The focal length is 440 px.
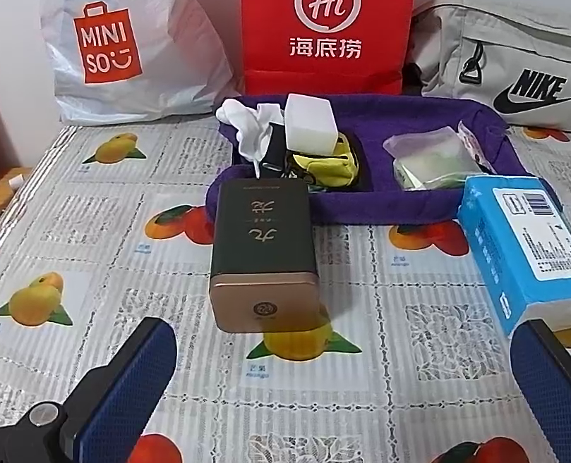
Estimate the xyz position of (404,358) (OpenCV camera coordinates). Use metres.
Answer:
(0.091, 0.102, 0.325)

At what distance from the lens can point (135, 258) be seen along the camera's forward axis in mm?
401

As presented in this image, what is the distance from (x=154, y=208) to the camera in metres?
0.45

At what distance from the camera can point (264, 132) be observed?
474mm

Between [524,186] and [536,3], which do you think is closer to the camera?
[524,186]

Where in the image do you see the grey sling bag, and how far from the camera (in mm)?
(520,61), 518 mm

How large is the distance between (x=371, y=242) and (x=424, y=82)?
33.6cm

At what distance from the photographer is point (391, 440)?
0.911 feet

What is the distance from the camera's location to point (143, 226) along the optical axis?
431 millimetres

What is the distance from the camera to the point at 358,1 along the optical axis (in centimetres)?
49.4

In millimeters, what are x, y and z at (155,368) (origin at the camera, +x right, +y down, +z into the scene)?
(-33, 34, 102)

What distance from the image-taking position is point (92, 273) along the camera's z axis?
38.5 centimetres

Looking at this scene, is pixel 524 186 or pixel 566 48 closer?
pixel 524 186

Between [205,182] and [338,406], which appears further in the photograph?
[205,182]

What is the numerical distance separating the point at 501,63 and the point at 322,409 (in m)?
0.52

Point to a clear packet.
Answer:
(425, 156)

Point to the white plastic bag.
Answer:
(117, 10)

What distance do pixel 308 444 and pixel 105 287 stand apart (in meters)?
0.23

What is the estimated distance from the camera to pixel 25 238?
1.364 ft

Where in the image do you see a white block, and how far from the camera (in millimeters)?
(310, 122), 444 millimeters

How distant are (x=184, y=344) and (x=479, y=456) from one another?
0.24 meters

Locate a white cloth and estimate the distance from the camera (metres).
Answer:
(249, 122), 0.461 metres
